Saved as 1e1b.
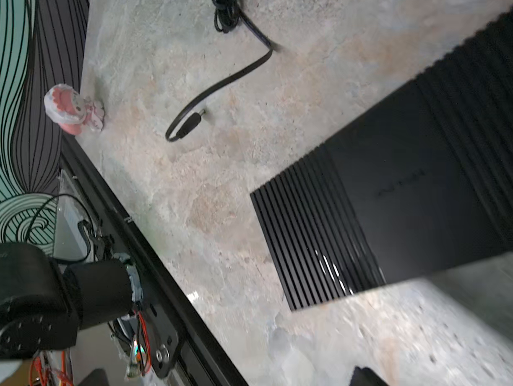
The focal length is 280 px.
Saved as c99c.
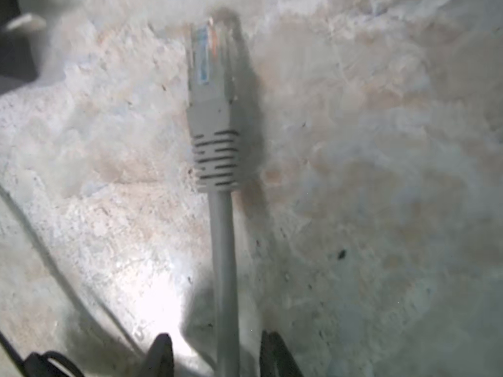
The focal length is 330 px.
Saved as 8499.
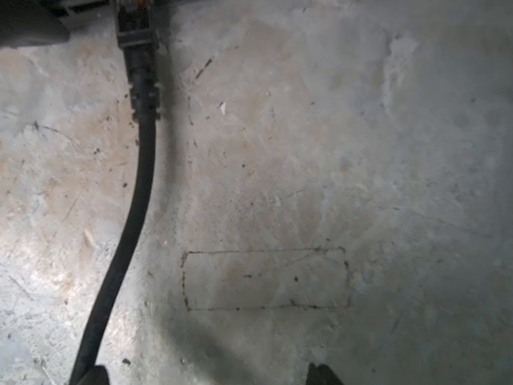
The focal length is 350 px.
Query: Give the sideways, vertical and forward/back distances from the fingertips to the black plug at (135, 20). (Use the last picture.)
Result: left by 1.9 centimeters, up by 8.1 centimeters and forward by 5.0 centimeters
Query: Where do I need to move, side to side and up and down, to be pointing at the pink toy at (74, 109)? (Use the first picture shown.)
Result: left by 17.6 centimeters and up by 4.8 centimeters
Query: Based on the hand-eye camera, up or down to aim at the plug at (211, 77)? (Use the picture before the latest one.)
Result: up
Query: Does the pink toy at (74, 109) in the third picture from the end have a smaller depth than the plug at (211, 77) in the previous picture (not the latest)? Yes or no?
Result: no
